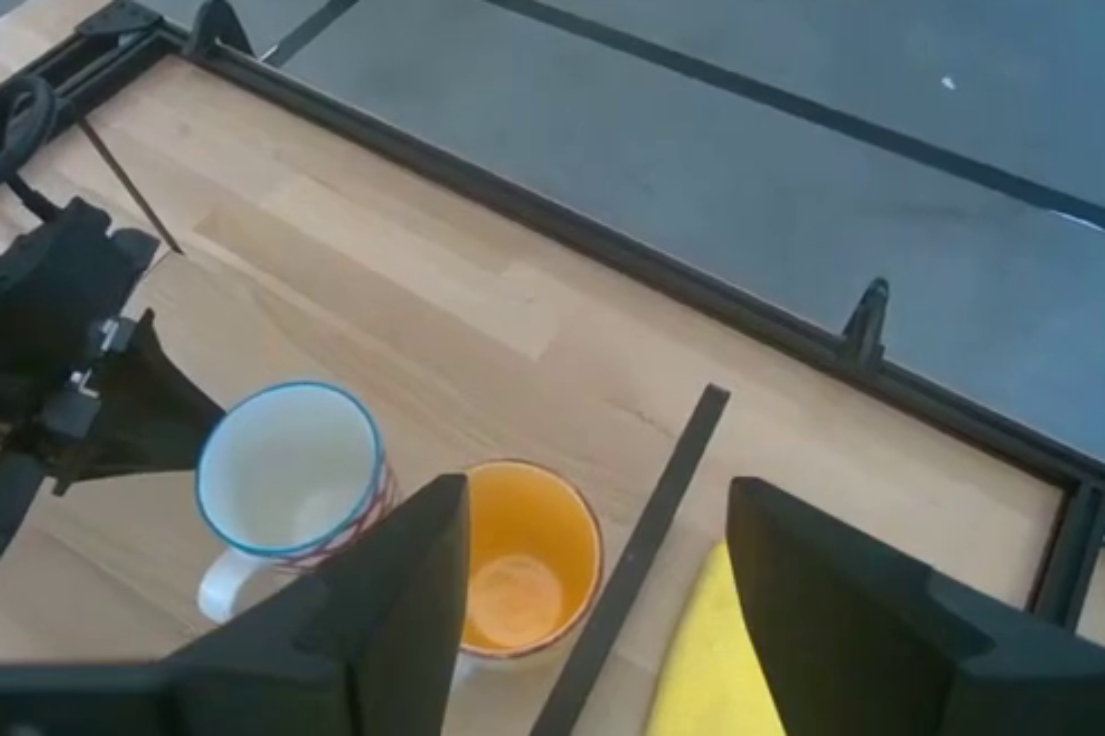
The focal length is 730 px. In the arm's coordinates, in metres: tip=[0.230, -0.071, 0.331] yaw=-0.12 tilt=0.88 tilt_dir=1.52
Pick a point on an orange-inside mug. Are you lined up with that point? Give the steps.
Orange-inside mug: at (535, 533)
Going straight down, the gripper lands at: (617, 721)
Offset right in the picture ≈ -0.038 m
Offset up in the picture ≈ 0.081 m
Picture right, in the arm's axes = (cos(yaw), sin(yaw)) = (cos(-0.12), sin(-0.12)) = (0.993, -0.120)
Picture up, in the arm's axes = (-sin(yaw), cos(yaw)) = (0.120, 0.993)
Move = offset right × picture right + offset up × picture up = -0.038 × (0.993, -0.120) + 0.081 × (0.120, 0.993) = (-0.028, 0.085) m
Target = tip + move = (0.230, -0.071) + (-0.028, 0.085) = (0.202, 0.014) m
Length of the move = √((-0.028)² + 0.085²) = 0.089 m
Lined up (within 0.02 m)? 0.089 ≥ 0.02, so no
